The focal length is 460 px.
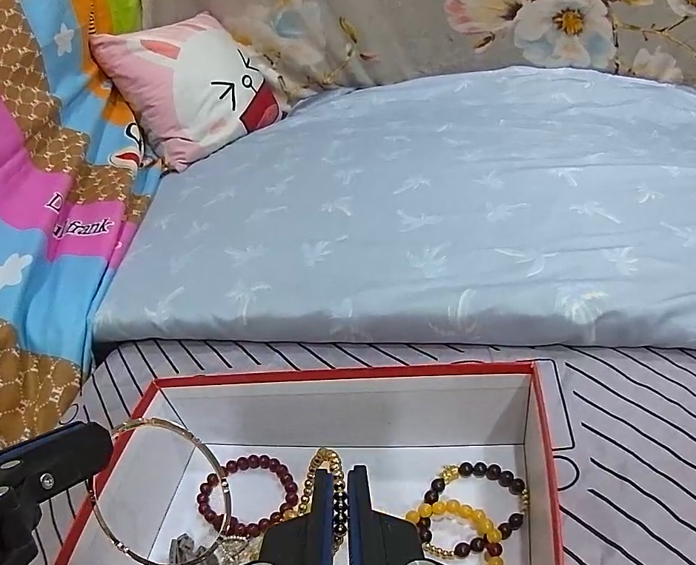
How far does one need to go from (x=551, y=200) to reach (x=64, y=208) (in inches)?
24.09

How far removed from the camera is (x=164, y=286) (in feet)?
1.431

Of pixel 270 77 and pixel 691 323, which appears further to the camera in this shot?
pixel 270 77

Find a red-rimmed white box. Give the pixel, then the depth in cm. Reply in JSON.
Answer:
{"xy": [543, 435], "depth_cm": 18.1}

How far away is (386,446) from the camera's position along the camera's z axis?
0.264 meters

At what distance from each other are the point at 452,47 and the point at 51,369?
0.957 meters

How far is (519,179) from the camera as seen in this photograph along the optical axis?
0.482 m

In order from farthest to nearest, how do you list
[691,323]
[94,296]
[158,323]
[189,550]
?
[94,296] → [158,323] → [691,323] → [189,550]

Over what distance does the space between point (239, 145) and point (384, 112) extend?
284 mm

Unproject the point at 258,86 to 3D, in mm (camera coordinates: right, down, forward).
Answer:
(-196, -452, 964)

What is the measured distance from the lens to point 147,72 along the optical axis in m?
0.768

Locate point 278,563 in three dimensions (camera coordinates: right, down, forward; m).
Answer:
(-0.014, 0.054, 0.077)

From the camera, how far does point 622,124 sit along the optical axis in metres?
0.625

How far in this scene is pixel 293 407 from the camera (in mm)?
260

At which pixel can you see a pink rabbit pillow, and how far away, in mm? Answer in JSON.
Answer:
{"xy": [206, 81], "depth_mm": 836}

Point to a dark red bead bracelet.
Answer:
(258, 463)

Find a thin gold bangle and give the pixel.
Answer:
[220, 474]

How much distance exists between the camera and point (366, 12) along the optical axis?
2.930ft

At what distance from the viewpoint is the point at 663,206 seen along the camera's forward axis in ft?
1.287

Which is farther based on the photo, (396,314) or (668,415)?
(396,314)

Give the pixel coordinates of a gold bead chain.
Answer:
(320, 461)

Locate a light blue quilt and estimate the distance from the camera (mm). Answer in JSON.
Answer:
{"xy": [525, 206], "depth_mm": 423}

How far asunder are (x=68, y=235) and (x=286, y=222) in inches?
11.82
